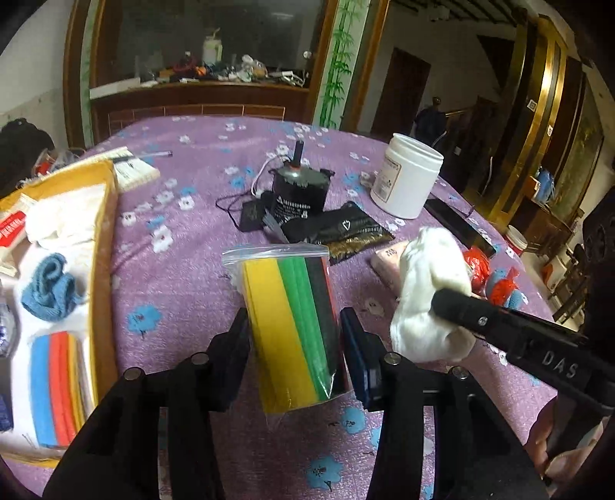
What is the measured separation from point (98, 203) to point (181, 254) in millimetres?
137

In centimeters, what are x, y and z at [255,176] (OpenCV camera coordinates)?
(-5.8, -10.8, 32.5)

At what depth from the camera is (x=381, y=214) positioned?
12.36 inches

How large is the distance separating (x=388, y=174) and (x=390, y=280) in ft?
0.543

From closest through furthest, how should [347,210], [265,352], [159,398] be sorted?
[159,398]
[265,352]
[347,210]

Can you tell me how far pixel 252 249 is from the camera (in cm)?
13.1

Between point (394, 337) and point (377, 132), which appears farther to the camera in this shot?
point (377, 132)

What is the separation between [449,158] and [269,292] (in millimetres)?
3494

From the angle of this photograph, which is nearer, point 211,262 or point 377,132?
point 211,262

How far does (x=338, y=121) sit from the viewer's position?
4.014ft

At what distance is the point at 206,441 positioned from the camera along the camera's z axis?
43mm

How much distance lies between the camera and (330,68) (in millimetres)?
988

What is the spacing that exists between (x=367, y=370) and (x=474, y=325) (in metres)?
0.083

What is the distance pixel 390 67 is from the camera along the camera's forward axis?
10.570 ft

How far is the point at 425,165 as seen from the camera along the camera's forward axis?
26.1 centimetres

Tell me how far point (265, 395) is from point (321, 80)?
1.374 metres

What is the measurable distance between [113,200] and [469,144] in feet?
11.862

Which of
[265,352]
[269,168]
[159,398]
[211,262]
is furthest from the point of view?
[269,168]

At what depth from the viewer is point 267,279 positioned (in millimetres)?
119

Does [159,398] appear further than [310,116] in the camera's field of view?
No

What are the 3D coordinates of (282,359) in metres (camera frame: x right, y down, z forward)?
(-0.006, 0.048, 0.098)

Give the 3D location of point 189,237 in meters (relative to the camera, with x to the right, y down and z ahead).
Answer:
(-0.101, -0.014, 0.212)

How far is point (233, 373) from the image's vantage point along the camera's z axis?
79mm
